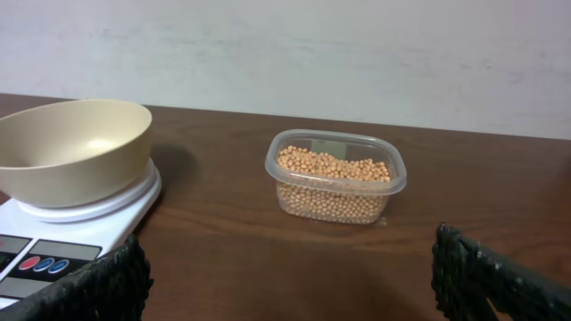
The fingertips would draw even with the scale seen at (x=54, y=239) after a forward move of 15 centimeters.
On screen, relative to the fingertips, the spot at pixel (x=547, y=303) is lower.
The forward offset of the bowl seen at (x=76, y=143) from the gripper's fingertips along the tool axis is 27 centimeters.
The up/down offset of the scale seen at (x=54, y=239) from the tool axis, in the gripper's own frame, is 12 centimeters down.
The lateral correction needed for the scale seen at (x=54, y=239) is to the left.
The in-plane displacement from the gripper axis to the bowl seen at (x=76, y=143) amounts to 27 centimeters left and 6 centimeters down.
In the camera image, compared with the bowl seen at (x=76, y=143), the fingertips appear lower.
